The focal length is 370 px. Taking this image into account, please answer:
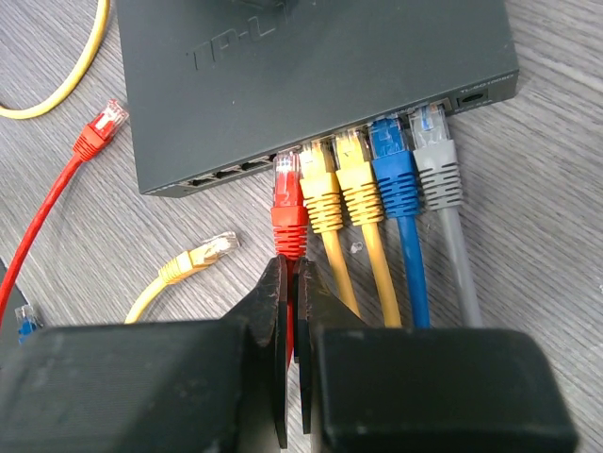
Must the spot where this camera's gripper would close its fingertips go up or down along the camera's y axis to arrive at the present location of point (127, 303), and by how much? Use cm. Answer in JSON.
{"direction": "down", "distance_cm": 2.7}

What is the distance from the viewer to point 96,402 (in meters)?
0.030

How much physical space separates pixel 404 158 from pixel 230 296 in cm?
10.5

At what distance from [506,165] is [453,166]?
0.022 m

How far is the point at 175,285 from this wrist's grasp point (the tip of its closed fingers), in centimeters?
8.0

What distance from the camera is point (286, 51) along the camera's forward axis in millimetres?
136

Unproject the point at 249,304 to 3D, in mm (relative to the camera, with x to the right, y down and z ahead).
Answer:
(-14, 21, 97)

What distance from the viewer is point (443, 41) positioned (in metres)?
0.112

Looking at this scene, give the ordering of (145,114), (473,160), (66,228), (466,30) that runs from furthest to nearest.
(66,228) → (145,114) → (473,160) → (466,30)

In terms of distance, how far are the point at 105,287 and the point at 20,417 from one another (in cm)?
21.6

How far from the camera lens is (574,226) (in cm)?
11.8

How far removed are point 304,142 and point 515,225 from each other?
7.9 centimetres

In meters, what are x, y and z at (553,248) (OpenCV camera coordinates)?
(0.082, 0.007, 0.120)

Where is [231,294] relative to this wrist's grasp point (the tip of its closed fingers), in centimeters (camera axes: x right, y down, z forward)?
(-3.2, 1.5, 2.9)

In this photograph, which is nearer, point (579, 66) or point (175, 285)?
point (579, 66)

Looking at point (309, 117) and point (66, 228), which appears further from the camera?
point (66, 228)

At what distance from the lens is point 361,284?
0.490 ft

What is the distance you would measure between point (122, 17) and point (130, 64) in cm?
2.5

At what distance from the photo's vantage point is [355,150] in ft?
0.437

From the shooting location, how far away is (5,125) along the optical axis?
0.274 m

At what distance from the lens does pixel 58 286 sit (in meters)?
0.243

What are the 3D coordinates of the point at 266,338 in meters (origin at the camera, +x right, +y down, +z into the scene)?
(-0.007, 0.023, 0.075)

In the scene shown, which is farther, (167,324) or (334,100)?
(334,100)

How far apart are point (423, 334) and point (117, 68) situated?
0.797 feet

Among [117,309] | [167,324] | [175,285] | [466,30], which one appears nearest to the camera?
[167,324]

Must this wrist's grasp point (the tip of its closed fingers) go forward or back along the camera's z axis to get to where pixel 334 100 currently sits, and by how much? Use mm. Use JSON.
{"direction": "back", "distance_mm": 21}

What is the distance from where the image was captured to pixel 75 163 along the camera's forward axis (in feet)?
0.730
